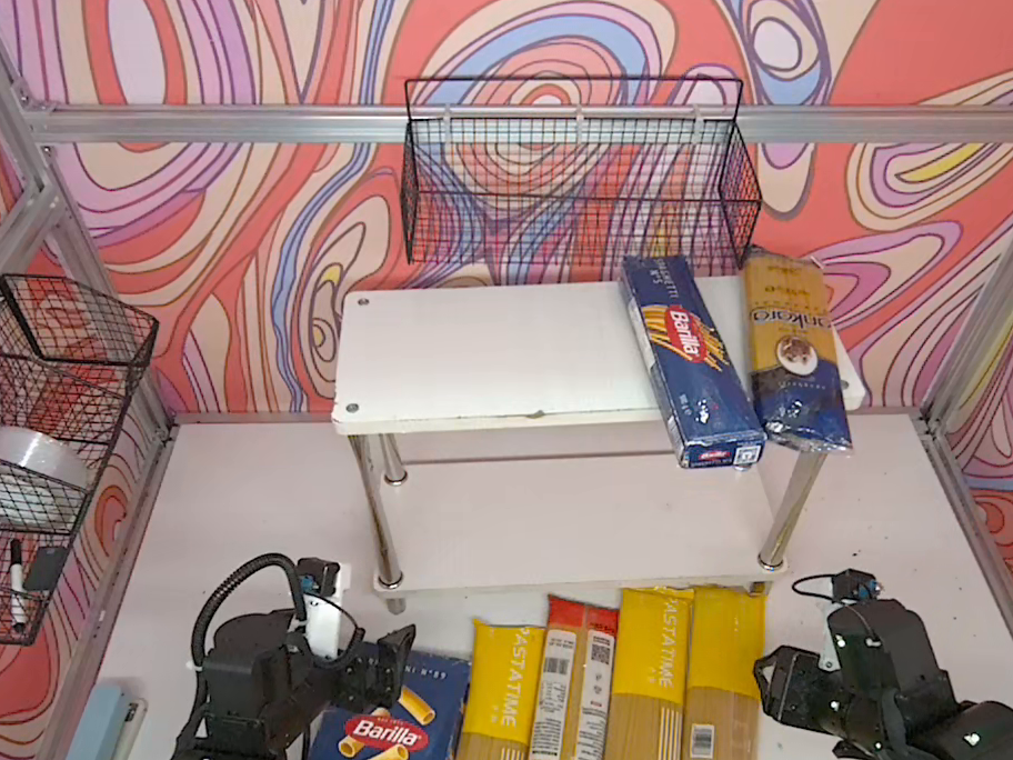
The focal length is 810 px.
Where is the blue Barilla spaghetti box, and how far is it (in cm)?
(705, 401), 75.0 cm
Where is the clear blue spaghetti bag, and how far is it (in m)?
(798, 383), 0.737 m
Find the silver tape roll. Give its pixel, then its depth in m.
(24, 475), 0.707 m
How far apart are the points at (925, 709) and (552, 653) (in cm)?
44.1
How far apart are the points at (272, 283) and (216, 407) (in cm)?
25.6
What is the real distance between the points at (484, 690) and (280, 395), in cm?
58.8
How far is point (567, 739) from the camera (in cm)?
88.0
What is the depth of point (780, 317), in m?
0.804
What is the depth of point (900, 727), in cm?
59.7
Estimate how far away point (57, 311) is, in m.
0.964
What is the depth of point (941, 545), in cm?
110.1
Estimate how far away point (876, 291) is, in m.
1.127
